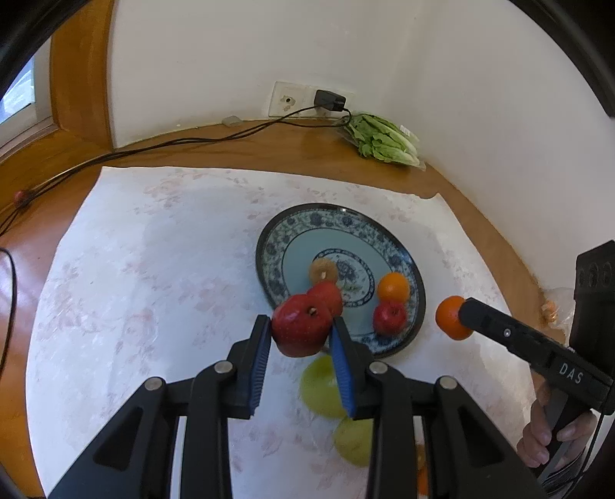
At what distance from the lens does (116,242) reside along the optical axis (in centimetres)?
18.2

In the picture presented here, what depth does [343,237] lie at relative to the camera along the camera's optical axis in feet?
0.855

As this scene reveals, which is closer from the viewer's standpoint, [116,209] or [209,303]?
[209,303]

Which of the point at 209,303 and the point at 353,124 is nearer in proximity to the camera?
the point at 209,303

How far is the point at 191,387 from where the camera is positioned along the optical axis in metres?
0.065

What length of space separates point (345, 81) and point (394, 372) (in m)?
0.671

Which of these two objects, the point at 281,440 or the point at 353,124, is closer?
the point at 281,440

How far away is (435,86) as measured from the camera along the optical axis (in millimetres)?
462

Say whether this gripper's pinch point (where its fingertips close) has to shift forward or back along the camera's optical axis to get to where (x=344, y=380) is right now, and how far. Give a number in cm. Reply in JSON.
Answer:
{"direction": "back", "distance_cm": 4.9}

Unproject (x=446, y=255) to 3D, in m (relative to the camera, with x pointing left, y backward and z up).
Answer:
(-0.223, -0.310, 0.015)

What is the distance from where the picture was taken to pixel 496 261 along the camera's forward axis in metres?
0.385

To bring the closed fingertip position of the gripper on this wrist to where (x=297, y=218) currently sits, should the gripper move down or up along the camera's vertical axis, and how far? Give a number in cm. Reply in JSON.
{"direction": "up", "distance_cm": 8.4}

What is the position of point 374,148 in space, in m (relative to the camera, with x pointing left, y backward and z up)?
(-0.165, -0.456, 0.256)

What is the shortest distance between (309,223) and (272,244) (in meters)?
0.057

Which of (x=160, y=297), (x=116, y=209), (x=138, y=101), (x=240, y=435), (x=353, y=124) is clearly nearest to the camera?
(x=240, y=435)

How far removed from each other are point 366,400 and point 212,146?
1.311 feet

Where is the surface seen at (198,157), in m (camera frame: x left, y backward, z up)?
(0.151, -0.308, 0.163)

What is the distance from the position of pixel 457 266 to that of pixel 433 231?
0.236 feet

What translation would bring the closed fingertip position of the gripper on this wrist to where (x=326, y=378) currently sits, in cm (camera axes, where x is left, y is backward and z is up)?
(-1.7, 0.0, -3.3)

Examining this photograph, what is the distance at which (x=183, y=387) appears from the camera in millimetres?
70

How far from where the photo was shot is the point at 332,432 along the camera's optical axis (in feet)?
0.463

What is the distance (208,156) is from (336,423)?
1.219ft

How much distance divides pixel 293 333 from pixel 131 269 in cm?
16.2

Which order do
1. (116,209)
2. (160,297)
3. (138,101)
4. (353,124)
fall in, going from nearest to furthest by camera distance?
(160,297)
(116,209)
(138,101)
(353,124)

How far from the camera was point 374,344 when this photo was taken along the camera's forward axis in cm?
18.4

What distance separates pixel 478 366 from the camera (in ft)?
0.674

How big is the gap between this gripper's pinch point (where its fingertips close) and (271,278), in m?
0.073
